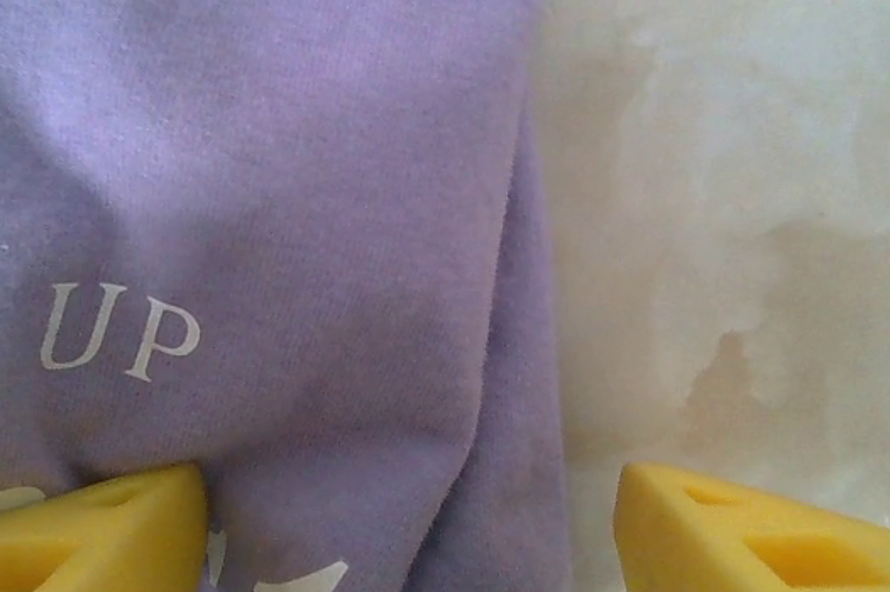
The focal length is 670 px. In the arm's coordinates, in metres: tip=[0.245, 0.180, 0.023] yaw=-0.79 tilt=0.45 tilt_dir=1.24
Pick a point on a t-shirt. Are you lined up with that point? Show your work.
T-shirt: at (207, 203)
Spot straight below the gripper: (412, 497)
Gap right in the image ≈ -0.020 m
Gap up in the image ≈ 0.041 m
Image right, in the arm's axes = (cos(yaw), sin(yaw)) = (cos(-0.79), sin(-0.79)) = (0.704, -0.710)
Image up, in the arm's axes = (-sin(yaw), cos(yaw)) = (0.710, 0.704)
Move = gap right · image right + gap up · image up = -0.020 · (0.704, -0.710) + 0.041 · (0.710, 0.704) = (0.015, 0.043) m
Target = tip + move = (0.245, 0.180) + (0.015, 0.043) = (0.260, 0.223) m
Length of the move = √(0.015² + 0.043²) = 0.046 m
Lined up (within 0.02 m)? 0.046 ≥ 0.02, so no
